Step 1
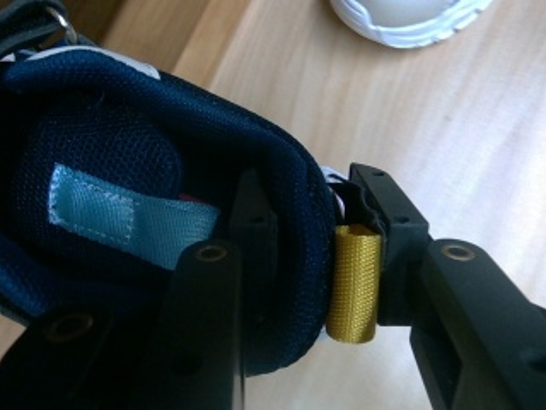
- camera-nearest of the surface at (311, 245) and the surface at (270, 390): The surface at (311, 245)
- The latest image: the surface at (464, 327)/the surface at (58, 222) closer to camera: The surface at (464, 327)
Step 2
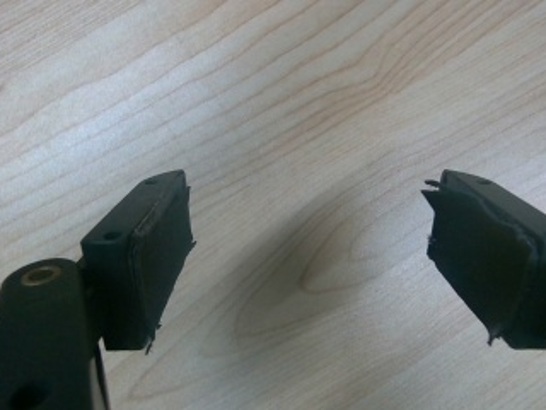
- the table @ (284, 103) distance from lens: 147 mm
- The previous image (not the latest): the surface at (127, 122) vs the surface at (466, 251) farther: The surface at (127, 122)
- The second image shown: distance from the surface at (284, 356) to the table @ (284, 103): 98 mm
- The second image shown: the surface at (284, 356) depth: 139 mm
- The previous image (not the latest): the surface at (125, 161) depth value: 111 mm
